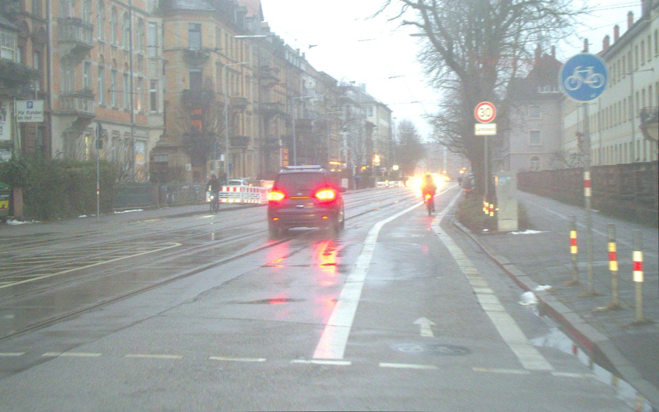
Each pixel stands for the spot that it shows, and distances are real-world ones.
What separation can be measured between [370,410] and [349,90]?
86.3 feet

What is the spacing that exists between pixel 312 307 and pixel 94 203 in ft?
115

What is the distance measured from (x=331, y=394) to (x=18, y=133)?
3478 cm

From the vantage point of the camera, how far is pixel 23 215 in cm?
4084

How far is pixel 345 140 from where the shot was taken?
3379cm

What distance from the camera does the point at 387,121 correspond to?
33866 millimetres

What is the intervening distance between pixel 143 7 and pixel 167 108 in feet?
24.0

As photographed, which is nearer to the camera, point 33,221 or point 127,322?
point 127,322

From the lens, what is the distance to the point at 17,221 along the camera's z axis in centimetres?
4061

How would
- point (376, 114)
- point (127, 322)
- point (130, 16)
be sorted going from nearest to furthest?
1. point (127, 322)
2. point (376, 114)
3. point (130, 16)

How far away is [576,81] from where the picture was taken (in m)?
14.2

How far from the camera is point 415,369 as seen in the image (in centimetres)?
960

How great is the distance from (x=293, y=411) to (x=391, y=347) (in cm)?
299

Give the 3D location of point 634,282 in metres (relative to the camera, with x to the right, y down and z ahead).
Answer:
(3.69, 0.96, 14.13)

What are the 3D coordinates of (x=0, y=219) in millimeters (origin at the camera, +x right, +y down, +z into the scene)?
(-11308, 616, 40634)

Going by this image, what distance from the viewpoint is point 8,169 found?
4459 cm

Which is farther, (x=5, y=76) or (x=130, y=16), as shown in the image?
(x=130, y=16)

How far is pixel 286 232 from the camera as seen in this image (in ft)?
98.6

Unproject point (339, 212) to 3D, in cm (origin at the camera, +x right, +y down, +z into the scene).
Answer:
(31, 25, 2980)

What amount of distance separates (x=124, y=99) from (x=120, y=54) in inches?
116

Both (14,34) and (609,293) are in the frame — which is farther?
(14,34)

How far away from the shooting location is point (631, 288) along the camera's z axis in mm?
12756

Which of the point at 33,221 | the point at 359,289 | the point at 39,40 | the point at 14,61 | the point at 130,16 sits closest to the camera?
the point at 359,289
